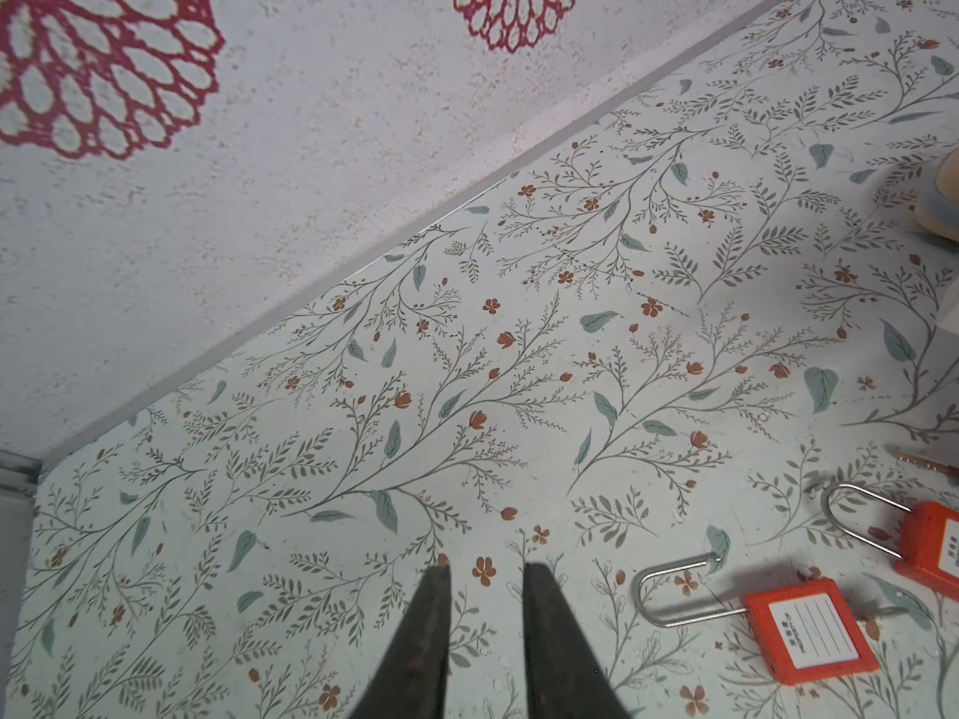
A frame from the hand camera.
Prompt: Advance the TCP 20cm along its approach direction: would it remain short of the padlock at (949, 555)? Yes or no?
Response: no

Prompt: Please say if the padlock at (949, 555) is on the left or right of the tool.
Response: right

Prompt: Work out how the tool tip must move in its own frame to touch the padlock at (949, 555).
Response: 24.3cm to the right, 9.3cm down, 7.9cm forward

